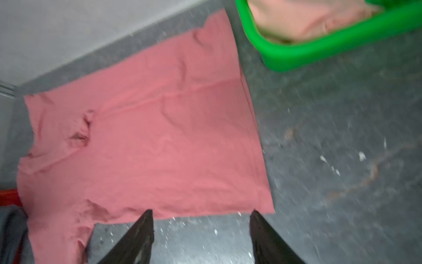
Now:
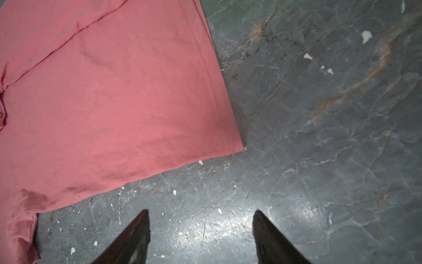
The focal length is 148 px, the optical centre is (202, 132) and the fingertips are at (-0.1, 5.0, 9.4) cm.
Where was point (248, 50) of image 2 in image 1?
[282, 143]
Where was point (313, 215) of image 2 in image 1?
out of view
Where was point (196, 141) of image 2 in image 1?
[238, 197]
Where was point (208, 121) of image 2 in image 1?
[250, 185]
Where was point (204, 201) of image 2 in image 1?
[239, 244]
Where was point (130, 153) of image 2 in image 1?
[186, 193]
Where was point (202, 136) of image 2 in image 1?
[244, 194]
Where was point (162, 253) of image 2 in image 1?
out of view
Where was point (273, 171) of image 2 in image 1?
[294, 233]
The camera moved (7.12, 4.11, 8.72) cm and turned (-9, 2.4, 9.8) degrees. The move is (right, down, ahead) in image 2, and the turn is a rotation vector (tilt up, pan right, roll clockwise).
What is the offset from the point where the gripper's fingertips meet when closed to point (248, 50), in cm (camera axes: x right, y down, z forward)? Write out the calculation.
In image 1: (282, 143)
Lens distortion: small, but non-square pixels can throw off triangulation
Depth ~ 16.3 cm
Right of the camera ~ 5.1 cm
Down from the camera ~ -8.4 cm
Offset = (right, down, depth) - fingertips = (5.1, -8.4, 16.3) - (-0.1, 5.0, 9.4) = (5.2, -13.4, 6.9) cm
Between the fingers? no
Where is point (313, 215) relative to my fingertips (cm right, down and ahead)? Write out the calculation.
In image 1: out of view, so can't triangulate
Depth ~ 14.5 cm
Right of the camera ~ 11.0 cm
Down from the camera ~ 7.7 cm
Offset = (right, down, depth) - fingertips = (11.0, 7.7, 14.5) - (-0.1, 5.0, 9.4) = (11.1, 2.7, 5.1) cm
Between the fingers? no
